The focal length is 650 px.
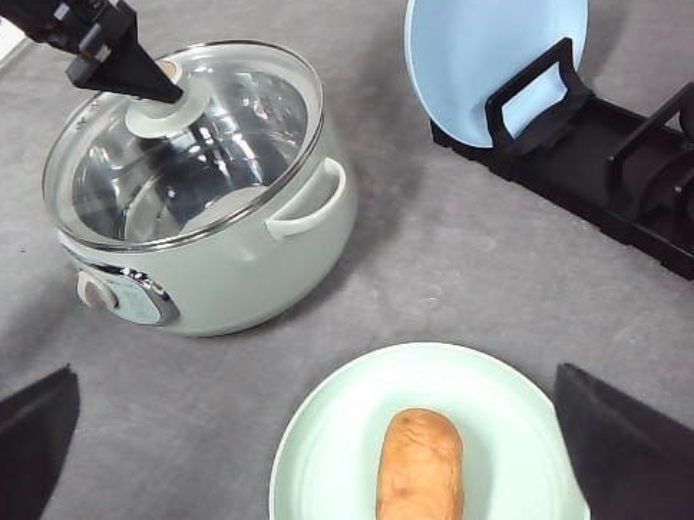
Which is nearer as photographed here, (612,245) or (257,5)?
(612,245)

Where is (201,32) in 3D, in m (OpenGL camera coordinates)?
(-0.200, 0.314, -0.875)

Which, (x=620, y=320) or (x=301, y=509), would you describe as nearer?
(x=301, y=509)

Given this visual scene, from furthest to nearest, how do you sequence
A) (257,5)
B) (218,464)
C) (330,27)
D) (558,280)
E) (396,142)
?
(257,5) > (330,27) > (396,142) > (558,280) > (218,464)

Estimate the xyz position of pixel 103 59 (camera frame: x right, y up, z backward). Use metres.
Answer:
(-0.163, 0.135, -0.424)

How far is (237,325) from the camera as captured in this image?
517mm

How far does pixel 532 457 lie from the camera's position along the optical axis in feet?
1.42

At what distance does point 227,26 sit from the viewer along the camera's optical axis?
0.87 metres

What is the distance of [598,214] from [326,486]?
0.971ft

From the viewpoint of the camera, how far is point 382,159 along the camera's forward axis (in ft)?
2.11

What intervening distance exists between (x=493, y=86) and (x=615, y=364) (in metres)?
0.27

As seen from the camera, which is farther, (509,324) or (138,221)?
(138,221)

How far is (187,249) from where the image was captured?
448mm

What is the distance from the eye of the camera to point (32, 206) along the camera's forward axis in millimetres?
722

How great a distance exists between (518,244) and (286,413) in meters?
0.23

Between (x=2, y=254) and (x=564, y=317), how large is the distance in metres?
0.57

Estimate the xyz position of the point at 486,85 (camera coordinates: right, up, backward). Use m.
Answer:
(0.126, 0.158, -0.588)

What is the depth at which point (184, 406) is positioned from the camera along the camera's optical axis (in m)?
0.52

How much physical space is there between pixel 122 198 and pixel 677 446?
0.54m

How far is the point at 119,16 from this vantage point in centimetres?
42.0

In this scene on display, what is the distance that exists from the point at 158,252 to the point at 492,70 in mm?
341

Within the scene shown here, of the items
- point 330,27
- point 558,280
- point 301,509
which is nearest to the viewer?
point 301,509

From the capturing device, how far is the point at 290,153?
23.23 inches
